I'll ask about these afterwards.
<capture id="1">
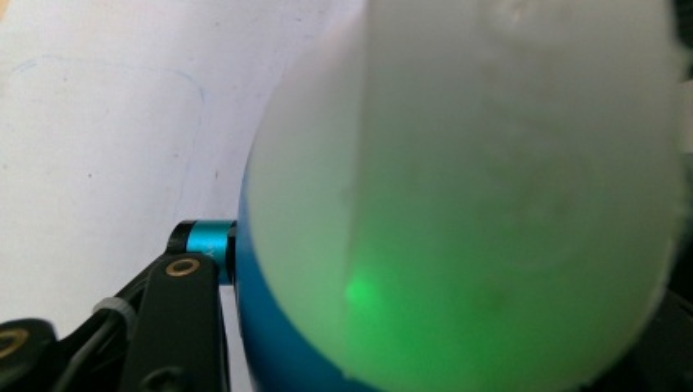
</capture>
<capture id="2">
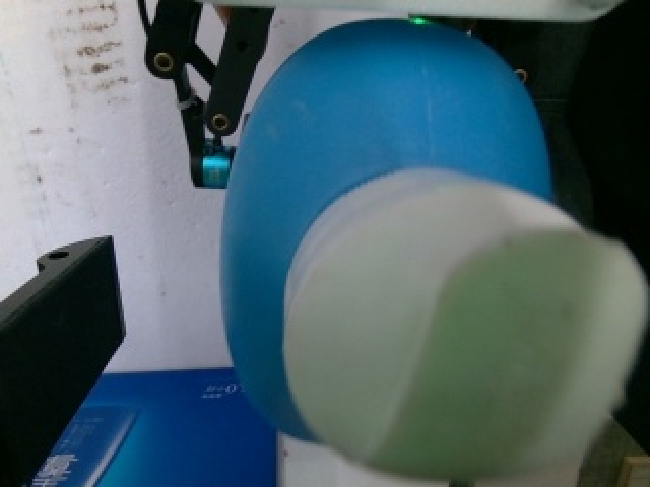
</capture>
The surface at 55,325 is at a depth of 72 mm.
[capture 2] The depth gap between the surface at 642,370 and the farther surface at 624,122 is 244 mm.
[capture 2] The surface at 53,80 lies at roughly 270 mm from the camera.
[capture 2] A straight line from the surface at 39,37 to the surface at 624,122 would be 395 mm long.
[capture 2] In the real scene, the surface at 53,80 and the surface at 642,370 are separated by 324 mm, point to point.
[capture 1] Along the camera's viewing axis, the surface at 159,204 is 283 mm out.
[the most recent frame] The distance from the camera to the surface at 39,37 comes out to 262 mm.
